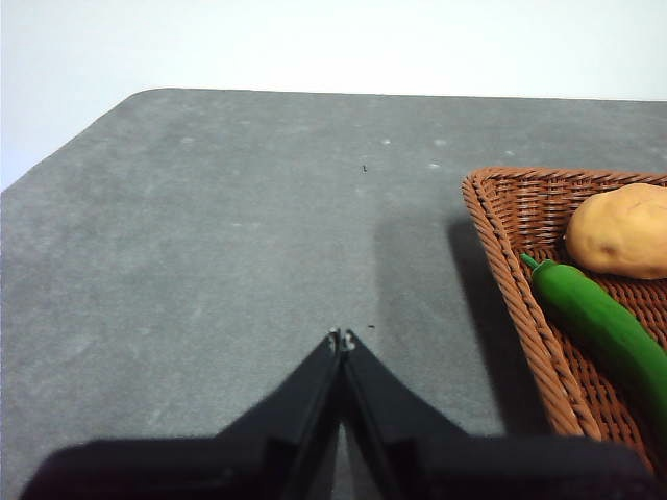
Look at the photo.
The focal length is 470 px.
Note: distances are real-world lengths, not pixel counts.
So how far is the spot at (238, 255) from the spot at (10, 277)?
roughly 15.7 cm

Can you tell me which is farther away, the spot at (612, 138) or the spot at (10, 277)?
Farther: the spot at (612, 138)

Measure how much further back the spot at (133, 161) is relative to the spot at (597, 322).
by 24.3 cm

Give me the direct distance from the spot at (597, 322) to the spot at (133, 161).
About 45.2 cm apart.

What's the z-distance of the spot at (478, 308) from the camera?
Estimated at 32.1 cm.

Please determine how far apart the spot at (612, 138) and the spot at (478, 308) are.
It comes to 41.3 cm.

Pick the nearer of the spot at (426, 118) and the spot at (238, 255).
The nearer one is the spot at (238, 255).

